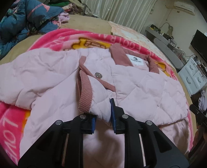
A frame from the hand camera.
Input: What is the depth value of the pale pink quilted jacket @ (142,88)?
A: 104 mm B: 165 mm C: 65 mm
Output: B: 165 mm
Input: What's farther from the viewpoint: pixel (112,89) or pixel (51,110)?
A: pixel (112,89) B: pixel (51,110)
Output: A: pixel (112,89)
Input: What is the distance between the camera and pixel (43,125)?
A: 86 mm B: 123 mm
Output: A: 86 mm
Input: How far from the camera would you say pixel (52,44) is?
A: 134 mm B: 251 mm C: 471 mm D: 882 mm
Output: B: 251 mm
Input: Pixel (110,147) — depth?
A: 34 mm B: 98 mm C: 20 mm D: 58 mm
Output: B: 98 mm
